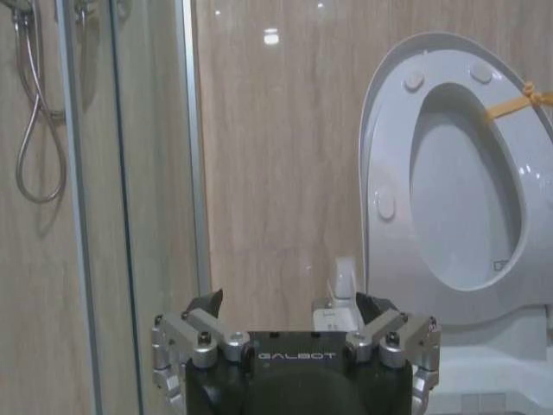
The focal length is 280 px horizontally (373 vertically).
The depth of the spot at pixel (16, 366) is 89.0 centimeters.
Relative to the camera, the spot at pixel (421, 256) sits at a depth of 49.4 centimeters.
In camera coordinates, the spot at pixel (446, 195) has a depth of 57.9 centimeters.
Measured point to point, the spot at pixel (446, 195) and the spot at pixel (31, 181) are 115.6 centimeters apart.
